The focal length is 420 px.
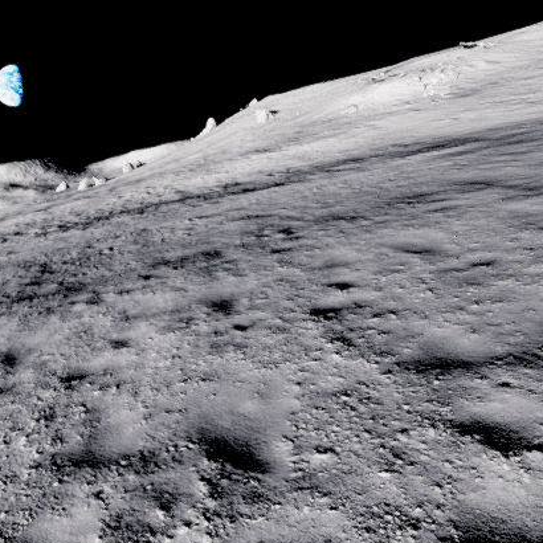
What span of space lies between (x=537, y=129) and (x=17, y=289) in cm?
2339

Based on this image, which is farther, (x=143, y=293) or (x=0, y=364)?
(x=143, y=293)

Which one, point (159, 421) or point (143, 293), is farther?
point (143, 293)

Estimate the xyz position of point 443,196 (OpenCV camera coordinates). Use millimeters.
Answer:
(4807, -2211, 12461)

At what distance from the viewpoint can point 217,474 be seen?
419cm

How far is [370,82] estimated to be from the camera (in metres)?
53.0

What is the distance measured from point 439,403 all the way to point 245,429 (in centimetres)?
195

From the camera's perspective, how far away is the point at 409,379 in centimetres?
497

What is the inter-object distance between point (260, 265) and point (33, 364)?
5139 mm

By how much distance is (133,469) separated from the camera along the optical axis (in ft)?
14.7

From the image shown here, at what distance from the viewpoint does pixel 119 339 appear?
7.75 m

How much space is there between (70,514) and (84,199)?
54.2 metres

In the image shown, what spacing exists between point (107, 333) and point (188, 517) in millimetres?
5112

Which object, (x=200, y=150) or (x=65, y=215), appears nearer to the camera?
(x=65, y=215)

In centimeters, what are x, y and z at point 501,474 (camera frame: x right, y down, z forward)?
(172, 151, 365)

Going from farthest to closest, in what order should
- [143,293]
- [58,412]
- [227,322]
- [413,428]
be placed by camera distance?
[143,293], [227,322], [58,412], [413,428]

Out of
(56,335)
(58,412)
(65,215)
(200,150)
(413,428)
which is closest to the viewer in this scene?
(413,428)

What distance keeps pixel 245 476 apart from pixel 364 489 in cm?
106

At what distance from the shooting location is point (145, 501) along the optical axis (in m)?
4.06

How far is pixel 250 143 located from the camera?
173 feet

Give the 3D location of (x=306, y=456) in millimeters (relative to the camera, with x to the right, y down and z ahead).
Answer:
(292, 1668, 4202)

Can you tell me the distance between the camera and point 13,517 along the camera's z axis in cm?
418

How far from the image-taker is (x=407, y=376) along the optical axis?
5.02 metres
